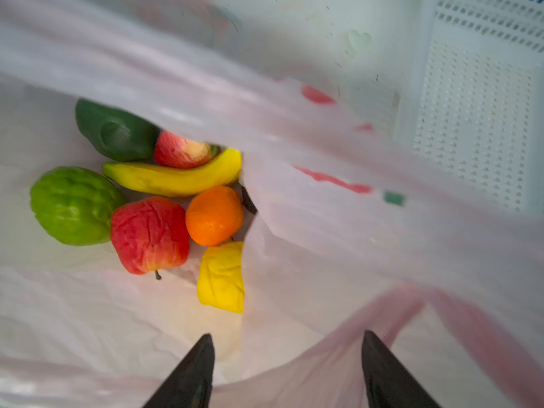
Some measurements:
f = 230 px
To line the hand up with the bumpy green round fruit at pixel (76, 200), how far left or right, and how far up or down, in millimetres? 178 millimeters to the left, 7 millimeters up
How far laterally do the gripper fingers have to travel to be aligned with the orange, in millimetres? 63 millimeters to the left
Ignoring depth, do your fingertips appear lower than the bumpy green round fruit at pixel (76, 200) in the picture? yes
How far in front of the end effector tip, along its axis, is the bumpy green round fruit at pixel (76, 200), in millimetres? 116 millimeters
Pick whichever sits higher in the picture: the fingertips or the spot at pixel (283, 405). the fingertips
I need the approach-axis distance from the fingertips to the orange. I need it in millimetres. 124 millimeters
